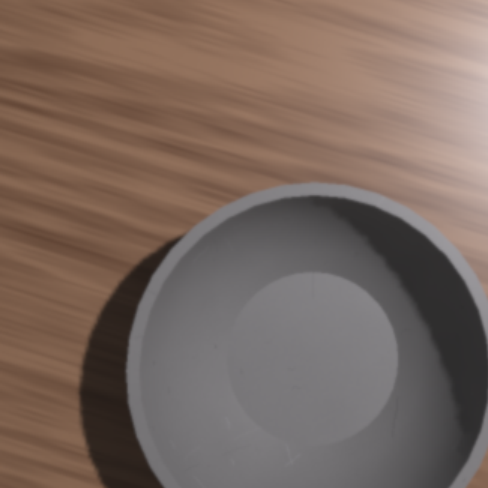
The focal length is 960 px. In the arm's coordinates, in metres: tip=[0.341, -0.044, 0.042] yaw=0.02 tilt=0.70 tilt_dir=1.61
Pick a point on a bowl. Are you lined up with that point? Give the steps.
Bowl: at (314, 367)
Spot straight below the gripper: (282, 371)
Offset right in the image ≈ 0.008 m
Offset up in the image ≈ 0.001 m
Image right, in the arm's axes = (cos(yaw), sin(yaw)) = (cos(0.02), sin(0.02)) = (1.000, 0.020)
Image up, in the arm's axes = (-sin(yaw), cos(yaw)) = (-0.020, 1.000)
Move = offset right × image right + offset up × image up = 0.008 × (1.000, 0.020) + 0.001 × (-0.020, 1.000) = (0.008, 0.001) m
Target = tip + move = (0.341, -0.044) + (0.008, 0.001) = (0.349, -0.043) m
Length of the move = √(0.008² + 0.001²) = 0.008 m
Lined up (within 0.02 m)? 0.008 < 0.02, so yes
